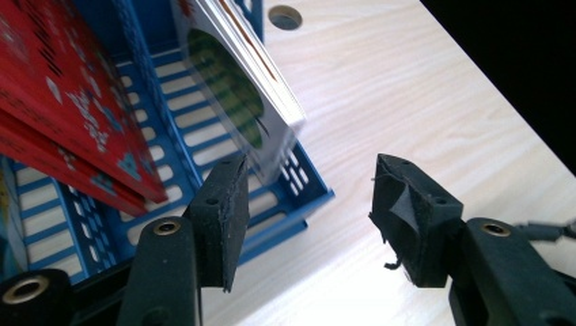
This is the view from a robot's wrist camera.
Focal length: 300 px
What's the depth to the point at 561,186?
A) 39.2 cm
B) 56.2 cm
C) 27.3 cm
A)
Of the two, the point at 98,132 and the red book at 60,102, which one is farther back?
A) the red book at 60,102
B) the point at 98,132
B)
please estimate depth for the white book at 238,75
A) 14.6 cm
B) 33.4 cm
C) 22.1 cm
C)
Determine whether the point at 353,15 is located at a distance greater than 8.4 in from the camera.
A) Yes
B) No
A)
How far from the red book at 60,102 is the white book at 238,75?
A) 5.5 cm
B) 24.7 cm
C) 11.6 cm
C)
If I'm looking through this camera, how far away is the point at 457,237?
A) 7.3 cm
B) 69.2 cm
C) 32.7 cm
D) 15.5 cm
A)
